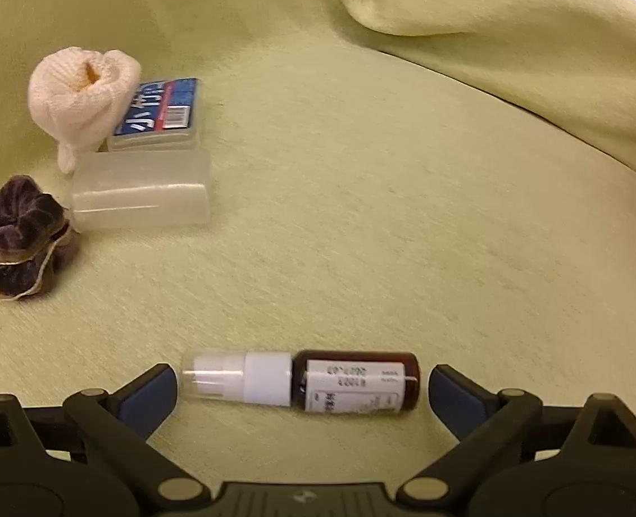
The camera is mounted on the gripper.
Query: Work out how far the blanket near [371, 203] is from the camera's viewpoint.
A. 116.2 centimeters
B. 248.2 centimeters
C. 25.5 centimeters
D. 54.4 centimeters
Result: C
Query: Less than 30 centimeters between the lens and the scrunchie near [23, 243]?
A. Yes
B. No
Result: A
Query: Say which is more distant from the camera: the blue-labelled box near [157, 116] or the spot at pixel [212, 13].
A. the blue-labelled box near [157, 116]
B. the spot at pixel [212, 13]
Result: B
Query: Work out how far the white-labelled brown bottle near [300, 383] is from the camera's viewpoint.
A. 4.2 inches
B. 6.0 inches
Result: B
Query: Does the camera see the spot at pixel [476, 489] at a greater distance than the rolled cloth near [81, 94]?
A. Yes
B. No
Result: B
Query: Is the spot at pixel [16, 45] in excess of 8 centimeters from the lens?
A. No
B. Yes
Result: B
